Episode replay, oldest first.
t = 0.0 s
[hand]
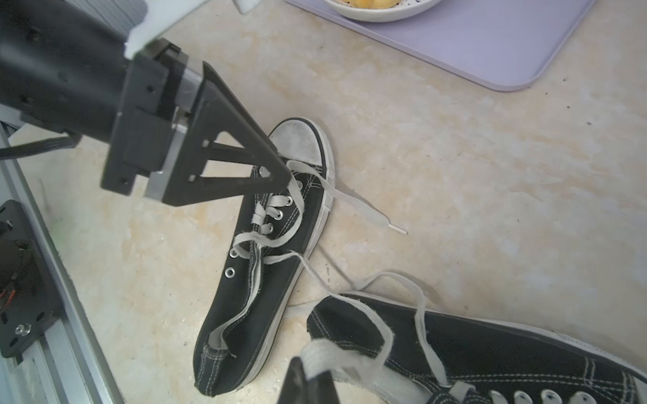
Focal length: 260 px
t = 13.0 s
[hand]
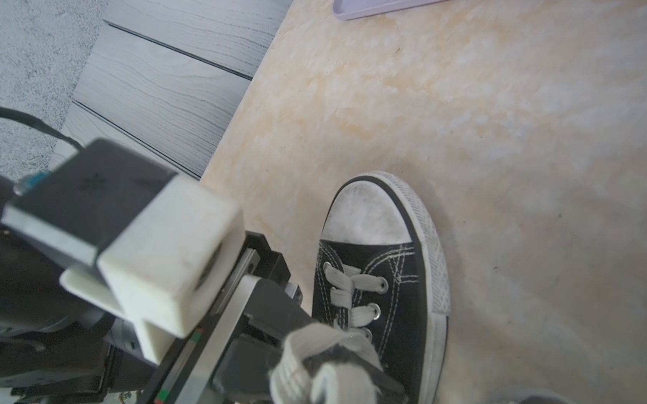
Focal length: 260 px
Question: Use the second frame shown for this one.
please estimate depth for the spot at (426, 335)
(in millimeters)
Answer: 131

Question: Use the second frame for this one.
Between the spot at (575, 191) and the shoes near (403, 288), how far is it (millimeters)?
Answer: 96

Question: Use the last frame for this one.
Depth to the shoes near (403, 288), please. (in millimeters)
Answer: 145

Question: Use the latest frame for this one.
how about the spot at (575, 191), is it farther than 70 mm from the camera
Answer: yes

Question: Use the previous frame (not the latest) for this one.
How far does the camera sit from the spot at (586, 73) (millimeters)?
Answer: 275

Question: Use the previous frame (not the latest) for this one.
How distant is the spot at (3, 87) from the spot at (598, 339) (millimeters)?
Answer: 384

